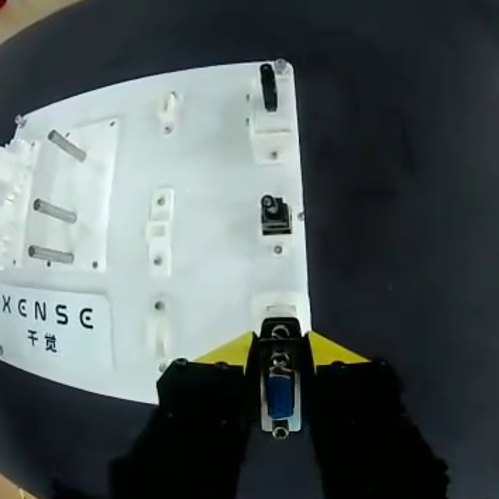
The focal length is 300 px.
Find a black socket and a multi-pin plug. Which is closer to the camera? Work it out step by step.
Black socket: pixel (278, 213), depth ≈ 16.7 cm
Multi-pin plug: pixel (281, 402), depth ≈ 9.4 cm
Compare the depths: 9.4 < 16.7
Answer: multi-pin plug
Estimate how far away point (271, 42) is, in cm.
22.8
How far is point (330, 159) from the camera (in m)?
0.21
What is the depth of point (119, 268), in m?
0.18
